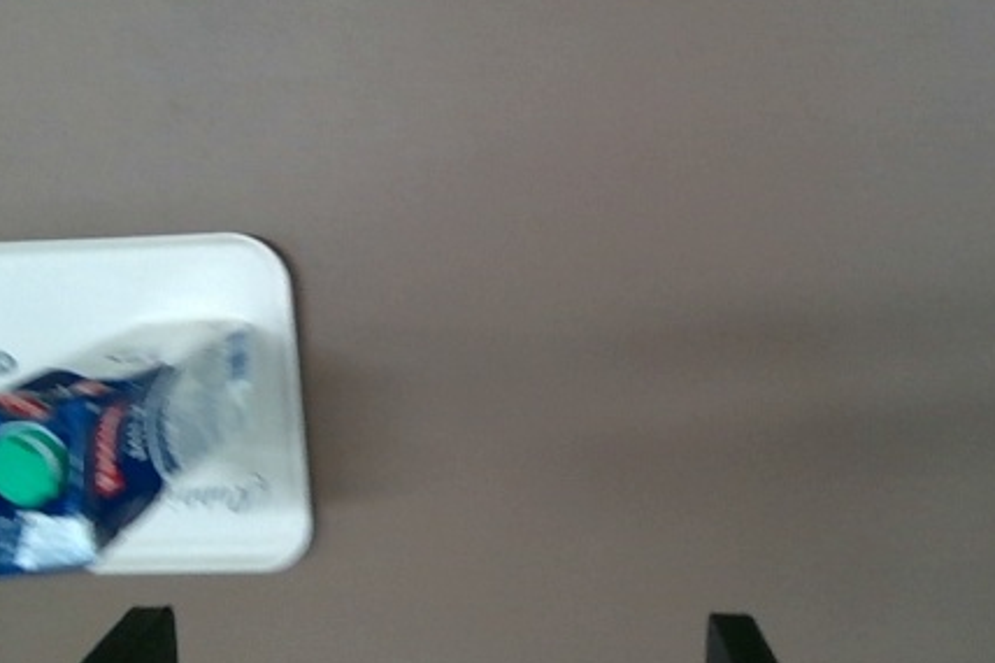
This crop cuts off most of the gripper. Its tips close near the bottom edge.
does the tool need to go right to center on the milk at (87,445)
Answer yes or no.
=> no
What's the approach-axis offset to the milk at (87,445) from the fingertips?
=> 23.2 cm
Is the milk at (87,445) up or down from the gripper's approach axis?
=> down
